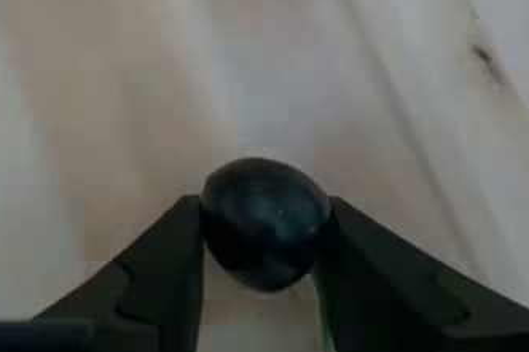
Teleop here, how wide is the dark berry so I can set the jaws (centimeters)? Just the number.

2.2

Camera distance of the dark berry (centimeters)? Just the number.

8.9

